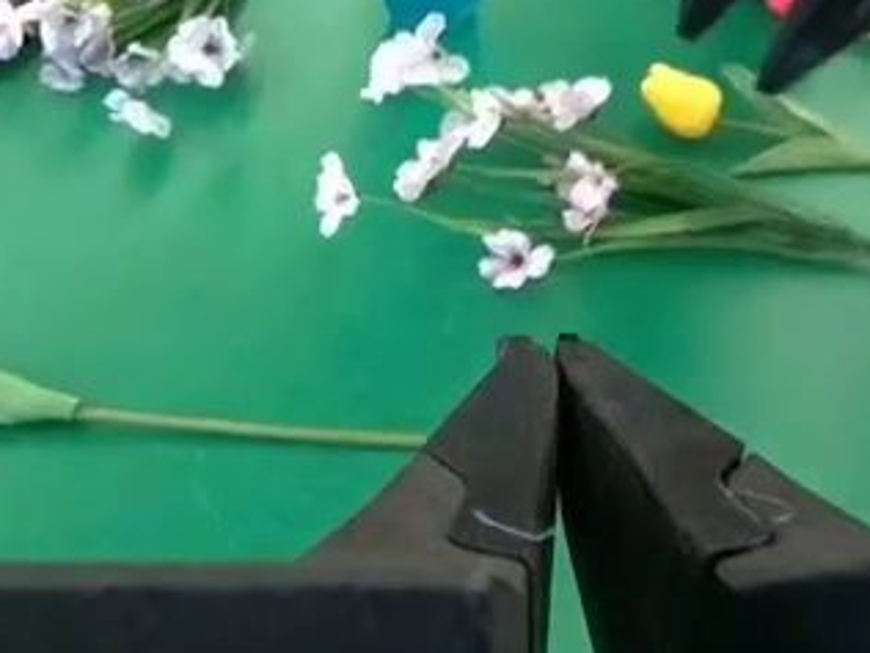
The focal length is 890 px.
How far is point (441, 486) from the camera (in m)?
0.07
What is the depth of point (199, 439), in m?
0.34
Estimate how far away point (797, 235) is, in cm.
44.1
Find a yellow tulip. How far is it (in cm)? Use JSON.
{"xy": [681, 97], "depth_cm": 47.6}
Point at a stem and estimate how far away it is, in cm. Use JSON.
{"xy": [114, 417], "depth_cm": 33.7}
